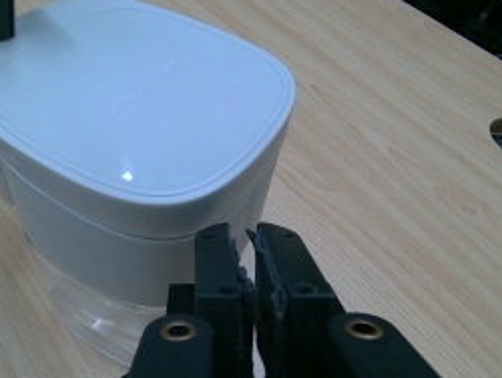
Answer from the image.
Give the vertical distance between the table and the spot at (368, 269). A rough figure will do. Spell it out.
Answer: Zero millimetres
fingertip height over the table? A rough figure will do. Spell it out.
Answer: Ninety-seven millimetres
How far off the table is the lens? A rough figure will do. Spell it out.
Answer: One hundred ninety-one millimetres
